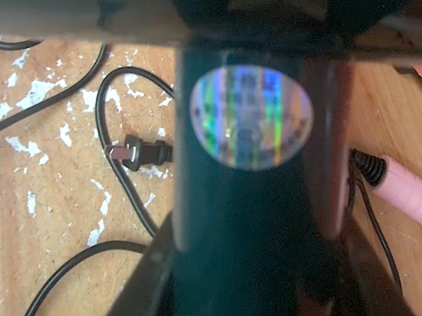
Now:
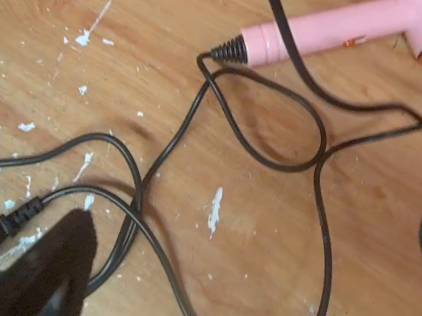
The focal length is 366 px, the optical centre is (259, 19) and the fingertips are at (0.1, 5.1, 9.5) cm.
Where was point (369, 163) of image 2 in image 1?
out of view
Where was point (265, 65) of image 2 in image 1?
[384, 202]
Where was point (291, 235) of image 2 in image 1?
out of view
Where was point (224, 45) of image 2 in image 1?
[368, 157]
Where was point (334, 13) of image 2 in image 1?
out of view
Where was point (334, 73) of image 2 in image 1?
out of view
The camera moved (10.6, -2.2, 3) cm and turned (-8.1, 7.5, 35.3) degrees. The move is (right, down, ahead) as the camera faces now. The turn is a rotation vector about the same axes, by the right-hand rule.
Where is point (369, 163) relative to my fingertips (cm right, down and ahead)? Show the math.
Match in image 1: out of view, so can't triangulate
Estimated depth ≈ 31.4 cm
Right of the camera ≈ 9.5 cm
Down from the camera ≈ 11.6 cm
Offset = (right, down, depth) − fingertips = (9.5, 11.6, 31.4) − (0.1, 5.1, 9.5) = (9.4, 6.5, 21.9) cm
Between the fingers? no
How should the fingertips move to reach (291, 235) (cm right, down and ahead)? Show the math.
Match in image 1: out of view, so can't triangulate
Estimated depth ≈ 27.7 cm
Right of the camera ≈ 2.4 cm
Down from the camera ≈ 15.3 cm
Offset = (right, down, depth) − fingertips = (2.4, 15.3, 27.7) − (0.1, 5.1, 9.5) = (2.3, 10.2, 18.2) cm
Between the fingers? no
